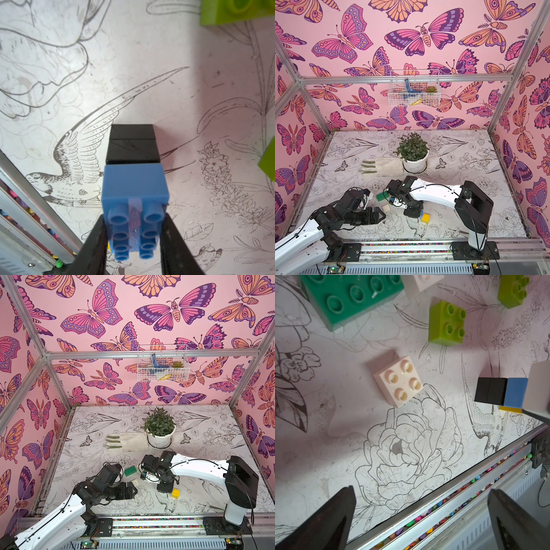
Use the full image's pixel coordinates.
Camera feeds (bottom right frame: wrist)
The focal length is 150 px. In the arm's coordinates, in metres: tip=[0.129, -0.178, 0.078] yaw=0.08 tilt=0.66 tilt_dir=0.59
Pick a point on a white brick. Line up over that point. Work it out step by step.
White brick: pixel (400, 381)
Spot straight below the gripper: (383, 454)
Error right in the picture ≈ 0.010 m
Error up in the picture ≈ 0.067 m
Picture right, in the arm's axes = (cos(yaw), sin(yaw)) = (cos(0.08), sin(0.08)) = (0.997, 0.080)
Picture up, in the arm's axes = (-sin(yaw), cos(yaw)) = (-0.080, 0.997)
Move = error right · picture right + error up · picture up = 0.010 · (0.997, 0.080) + 0.067 · (-0.080, 0.997) = (0.005, 0.068) m
Goal = tip + move = (0.129, -0.178) + (0.005, 0.068) = (0.134, -0.110) m
Length of the move = √(0.005² + 0.068²) = 0.068 m
Lined up to begin with (within 0.02 m)? 0.068 ≥ 0.02, so no
